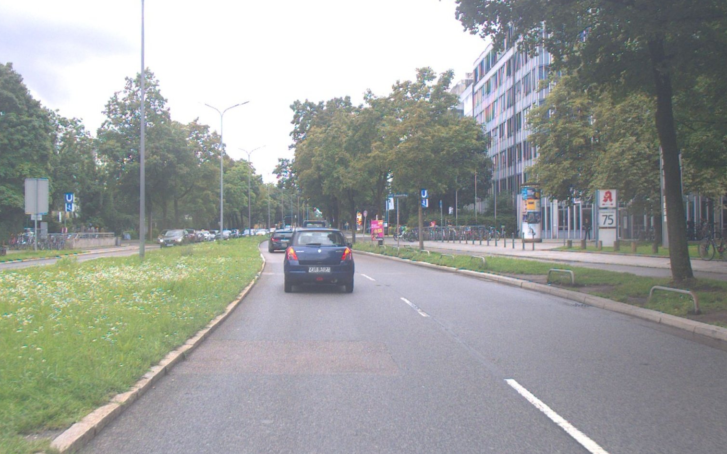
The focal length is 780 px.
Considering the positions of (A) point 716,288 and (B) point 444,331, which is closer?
(B) point 444,331

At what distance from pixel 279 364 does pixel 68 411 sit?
329 cm

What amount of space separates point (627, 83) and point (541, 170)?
3837 cm

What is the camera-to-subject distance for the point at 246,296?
16377mm

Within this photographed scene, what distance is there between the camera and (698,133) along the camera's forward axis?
2546cm

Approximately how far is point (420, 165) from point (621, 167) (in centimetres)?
1377

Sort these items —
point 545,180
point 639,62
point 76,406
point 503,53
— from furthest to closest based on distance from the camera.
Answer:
point 545,180, point 503,53, point 639,62, point 76,406

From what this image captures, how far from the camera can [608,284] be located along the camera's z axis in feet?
61.9

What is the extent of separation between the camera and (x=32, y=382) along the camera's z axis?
635cm

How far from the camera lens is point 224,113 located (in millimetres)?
57303

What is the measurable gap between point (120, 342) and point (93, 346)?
397mm

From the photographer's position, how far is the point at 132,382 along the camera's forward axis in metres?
6.92

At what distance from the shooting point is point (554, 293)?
725 inches

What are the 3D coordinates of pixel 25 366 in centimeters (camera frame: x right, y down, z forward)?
(-305, 120, 692)

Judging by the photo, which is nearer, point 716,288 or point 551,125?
point 716,288

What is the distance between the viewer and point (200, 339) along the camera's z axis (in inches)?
398

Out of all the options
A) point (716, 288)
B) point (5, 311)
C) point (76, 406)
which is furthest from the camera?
point (716, 288)

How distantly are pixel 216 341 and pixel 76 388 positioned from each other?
427 cm

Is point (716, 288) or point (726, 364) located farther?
point (716, 288)

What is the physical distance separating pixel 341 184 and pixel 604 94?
3981 centimetres

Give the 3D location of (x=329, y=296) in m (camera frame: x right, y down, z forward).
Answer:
(-0.77, 1.49, 17.39)

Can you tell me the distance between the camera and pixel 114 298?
13.7 meters

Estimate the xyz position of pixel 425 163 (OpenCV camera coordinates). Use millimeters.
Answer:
(3006, -2950, 38031)
